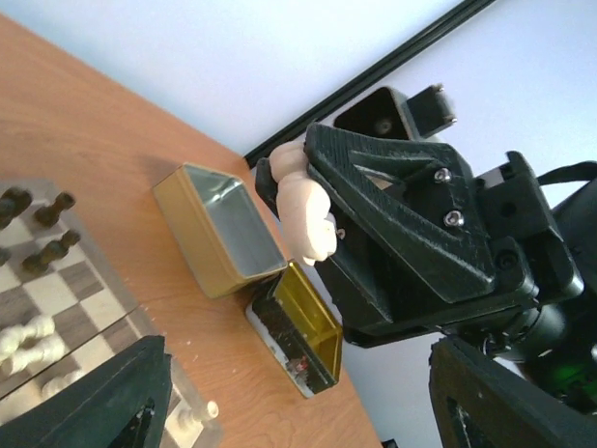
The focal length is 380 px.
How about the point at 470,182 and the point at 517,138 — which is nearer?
the point at 470,182

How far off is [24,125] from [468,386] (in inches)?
17.87

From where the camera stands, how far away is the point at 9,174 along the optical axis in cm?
33.0

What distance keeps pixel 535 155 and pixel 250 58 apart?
1.965 ft

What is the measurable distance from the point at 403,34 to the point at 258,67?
0.356m

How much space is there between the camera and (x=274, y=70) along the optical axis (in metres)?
0.764

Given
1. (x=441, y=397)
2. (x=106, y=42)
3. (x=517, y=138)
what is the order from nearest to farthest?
(x=441, y=397) < (x=106, y=42) < (x=517, y=138)

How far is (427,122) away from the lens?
0.197 metres

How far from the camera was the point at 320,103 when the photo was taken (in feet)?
3.051

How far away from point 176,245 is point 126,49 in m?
0.325

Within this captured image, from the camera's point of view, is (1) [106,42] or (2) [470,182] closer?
(2) [470,182]

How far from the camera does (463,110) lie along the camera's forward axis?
0.822m

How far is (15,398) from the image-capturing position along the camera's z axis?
0.724 feet

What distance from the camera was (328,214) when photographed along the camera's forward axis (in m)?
0.125

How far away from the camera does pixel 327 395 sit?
0.634m

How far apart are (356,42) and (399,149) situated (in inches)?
29.86

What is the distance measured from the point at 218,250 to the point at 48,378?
0.824ft

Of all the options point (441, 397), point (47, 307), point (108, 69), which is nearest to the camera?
point (441, 397)

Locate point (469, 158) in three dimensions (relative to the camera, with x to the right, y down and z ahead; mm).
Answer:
(364, -139, 806)

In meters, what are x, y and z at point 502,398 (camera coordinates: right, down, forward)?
(0.034, 0.029, 0.062)

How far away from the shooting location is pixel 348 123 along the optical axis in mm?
215

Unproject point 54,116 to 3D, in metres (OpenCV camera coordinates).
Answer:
(-0.276, -0.122, 0.421)

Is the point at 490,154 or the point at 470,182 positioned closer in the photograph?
the point at 470,182
